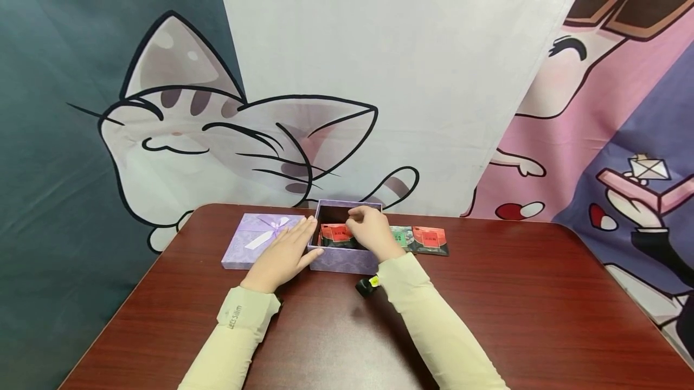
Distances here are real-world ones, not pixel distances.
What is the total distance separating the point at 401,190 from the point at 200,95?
0.476 m

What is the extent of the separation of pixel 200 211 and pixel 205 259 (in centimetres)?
17.9

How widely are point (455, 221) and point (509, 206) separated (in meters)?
0.139

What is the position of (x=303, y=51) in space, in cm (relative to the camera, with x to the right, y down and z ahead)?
(-7.3, -25.8, 40.8)

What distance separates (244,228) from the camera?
588 mm

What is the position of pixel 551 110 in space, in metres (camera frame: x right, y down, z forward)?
(0.379, -0.177, 0.471)

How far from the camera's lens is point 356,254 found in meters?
0.486

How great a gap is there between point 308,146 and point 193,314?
41.6cm

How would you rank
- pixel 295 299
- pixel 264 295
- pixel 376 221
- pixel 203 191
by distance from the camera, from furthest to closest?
pixel 203 191 → pixel 295 299 → pixel 376 221 → pixel 264 295

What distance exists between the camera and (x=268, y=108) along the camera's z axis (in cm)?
48.9

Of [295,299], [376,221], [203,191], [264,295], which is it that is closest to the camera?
[264,295]

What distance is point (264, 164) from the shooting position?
58.6cm

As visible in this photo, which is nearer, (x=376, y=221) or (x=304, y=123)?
(x=376, y=221)

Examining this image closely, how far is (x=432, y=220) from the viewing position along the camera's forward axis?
68.2cm

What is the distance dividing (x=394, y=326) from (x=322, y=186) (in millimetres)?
366

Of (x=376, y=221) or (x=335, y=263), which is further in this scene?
(x=335, y=263)

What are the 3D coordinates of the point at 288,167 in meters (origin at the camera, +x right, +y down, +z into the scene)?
(-0.139, -0.073, 0.587)

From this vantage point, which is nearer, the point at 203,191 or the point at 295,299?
the point at 295,299

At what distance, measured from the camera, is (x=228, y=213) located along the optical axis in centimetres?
69.2

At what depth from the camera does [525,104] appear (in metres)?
0.461

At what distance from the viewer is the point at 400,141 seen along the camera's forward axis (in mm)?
524

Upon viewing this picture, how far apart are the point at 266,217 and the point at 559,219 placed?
29.89 inches

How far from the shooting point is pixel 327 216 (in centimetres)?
60.1
